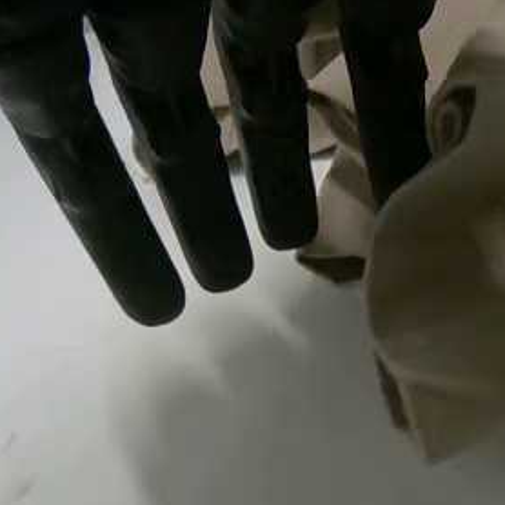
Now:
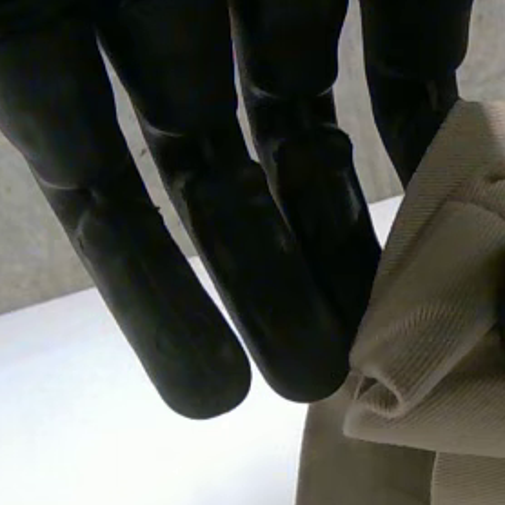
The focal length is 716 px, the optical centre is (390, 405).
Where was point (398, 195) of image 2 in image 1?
out of view
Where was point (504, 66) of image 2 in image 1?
out of view
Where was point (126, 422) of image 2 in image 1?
out of view
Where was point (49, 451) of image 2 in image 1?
out of view
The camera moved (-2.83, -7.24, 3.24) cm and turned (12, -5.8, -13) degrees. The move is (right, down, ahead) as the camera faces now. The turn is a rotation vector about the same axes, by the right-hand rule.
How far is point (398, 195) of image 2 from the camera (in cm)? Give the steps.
Match in image 1: out of view, so can't triangulate
Depth by eye ≈ 71.1 cm
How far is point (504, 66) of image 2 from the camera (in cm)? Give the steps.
Match in image 1: out of view, so can't triangulate
Depth by eye ≈ 69.0 cm
